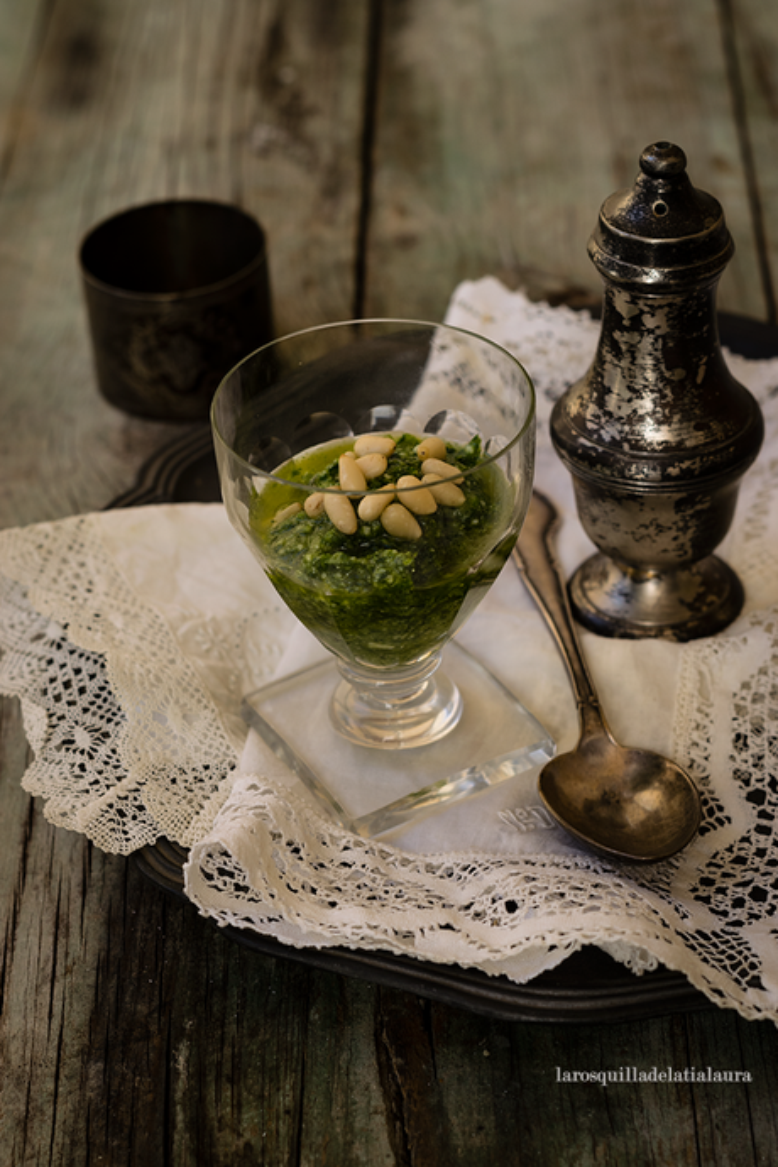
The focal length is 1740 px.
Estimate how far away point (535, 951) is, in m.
0.420
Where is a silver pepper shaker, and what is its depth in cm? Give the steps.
Location: (657, 416)
Opposite edges: (657, 636), (663, 142)
Span in pixels = √((663 - 657)² + (636 - 142)²) = 494 px
Physical span ≈ 13.4 cm
Distance = focal length · physical span / span in pixels = 1740 · 13.4 / 494 = 47.2 cm
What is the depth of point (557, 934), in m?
0.414
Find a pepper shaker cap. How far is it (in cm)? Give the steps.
Location: (662, 229)
Opposite edges: (645, 291), (679, 146)
Span in pixels = √((679 - 645)² + (291 - 146)²) = 149 px
Physical span ≈ 3.8 cm
Distance = focal length · physical span / span in pixels = 1740 · 3.8 / 149 = 44.4 cm
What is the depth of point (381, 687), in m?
0.485
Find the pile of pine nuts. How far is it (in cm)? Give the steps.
Location: (386, 494)
Opposite edges: (278, 511), (460, 474)
Span in pixels = √((460 - 278)² + (511 - 474)²) = 186 px
Physical span ≈ 4.6 cm
Distance = focal length · physical span / span in pixels = 1740 · 4.6 / 186 = 43.0 cm
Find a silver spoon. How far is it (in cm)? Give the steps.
Location: (599, 763)
Opposite edges: (535, 493), (646, 861)
Span in pixels = √((646 - 535)² + (861 - 493)²) = 384 px
Physical span ≈ 10.1 cm
Distance = focal length · physical span / span in pixels = 1740 · 10.1 / 384 = 45.8 cm
